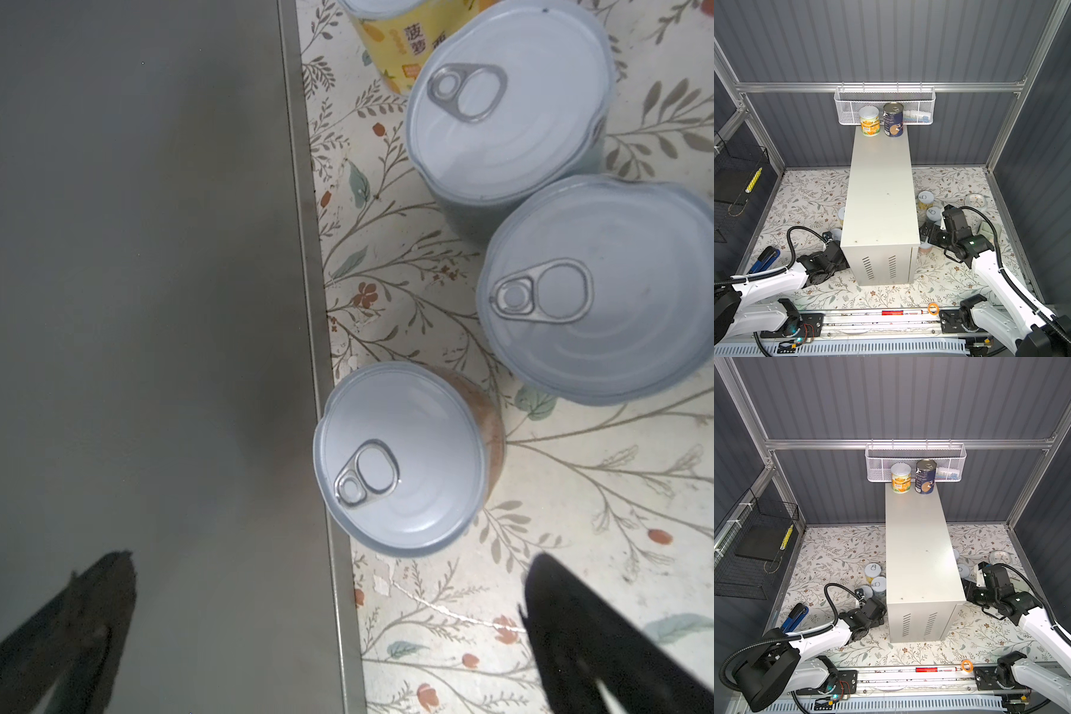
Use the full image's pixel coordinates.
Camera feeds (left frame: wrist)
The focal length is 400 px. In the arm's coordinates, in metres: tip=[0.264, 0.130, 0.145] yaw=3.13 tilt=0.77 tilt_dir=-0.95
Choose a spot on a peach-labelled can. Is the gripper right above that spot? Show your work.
Peach-labelled can: at (399, 457)
Spot straight below the gripper: (419, 505)
Gap right in the picture ≈ -0.008 m
Gap up in the picture ≈ 0.018 m
Picture right, in the arm's axes = (cos(yaw), sin(yaw)) = (cos(3.13), sin(3.13)) = (-1.000, 0.012)
Picture up, in the arm's axes = (-sin(yaw), cos(yaw)) = (-0.012, -1.000)
Move = gap right · picture right + gap up · picture up = -0.008 · (-1.000, 0.012) + 0.018 · (-0.012, -1.000) = (0.008, -0.018) m
Goal = tip + move = (0.264, 0.130) + (0.008, -0.018) = (0.272, 0.112) m
Length of the move = √(0.008² + (-0.018)²) = 0.01970 m
Lined up (within 0.02 m)? 0.01970 < 0.02, so yes
